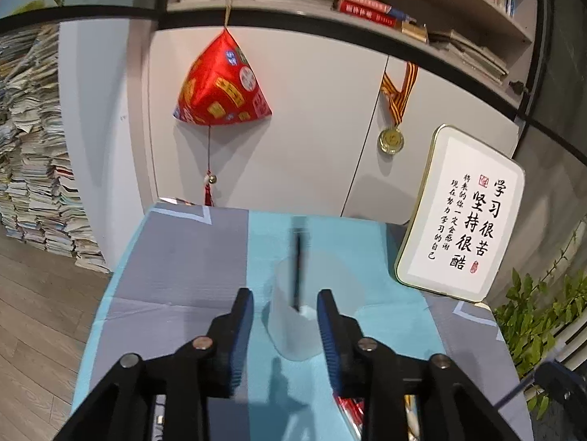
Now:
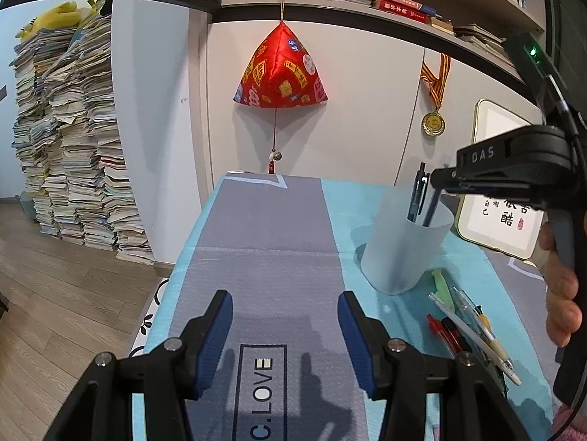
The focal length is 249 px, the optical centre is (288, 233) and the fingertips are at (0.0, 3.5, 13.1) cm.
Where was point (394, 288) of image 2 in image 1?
[297, 355]
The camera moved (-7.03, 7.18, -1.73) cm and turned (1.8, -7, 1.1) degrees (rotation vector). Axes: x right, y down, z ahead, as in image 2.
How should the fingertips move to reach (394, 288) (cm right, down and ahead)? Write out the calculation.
Same point in image 1: (297, 355)
Lens distortion: too large to triangulate
Depth ≈ 23.7 cm
Right of the camera ≈ 10.9 cm
Down from the camera ≈ 5.6 cm
From the fingertips = (right, down, depth) - fingertips = (10.9, 5.6, 23.7) - (0.0, 3.5, 13.1) = (10.9, 2.1, 10.6) cm
Between the fingers? no
